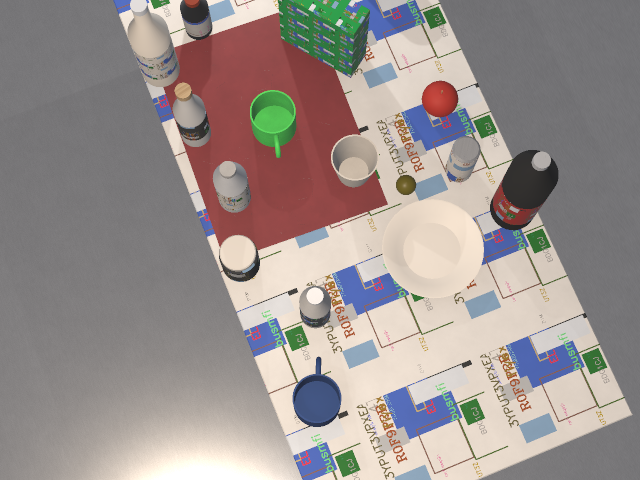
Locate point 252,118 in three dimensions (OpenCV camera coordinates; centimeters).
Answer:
(-13.2, -23.8, 227.2)

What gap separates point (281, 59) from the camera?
7.693ft

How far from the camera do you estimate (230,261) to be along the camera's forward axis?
2.141 meters

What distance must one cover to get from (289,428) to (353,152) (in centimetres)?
54.8

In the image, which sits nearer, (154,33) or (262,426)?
(154,33)

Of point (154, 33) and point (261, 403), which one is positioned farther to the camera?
point (261, 403)

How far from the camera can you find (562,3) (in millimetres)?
3221

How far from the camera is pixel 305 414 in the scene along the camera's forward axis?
217.1 centimetres

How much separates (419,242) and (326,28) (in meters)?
0.447

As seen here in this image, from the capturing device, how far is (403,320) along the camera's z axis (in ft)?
7.278

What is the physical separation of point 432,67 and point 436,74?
17mm

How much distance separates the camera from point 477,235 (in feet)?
7.334

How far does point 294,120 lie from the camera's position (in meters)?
2.239

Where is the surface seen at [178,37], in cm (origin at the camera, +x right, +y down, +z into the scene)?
(-28.7, -41.1, 235.7)

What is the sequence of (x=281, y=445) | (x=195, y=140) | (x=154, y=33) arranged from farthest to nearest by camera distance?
(x=281, y=445), (x=195, y=140), (x=154, y=33)

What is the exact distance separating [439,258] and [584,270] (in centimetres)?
92.2

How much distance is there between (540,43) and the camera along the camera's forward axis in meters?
3.192
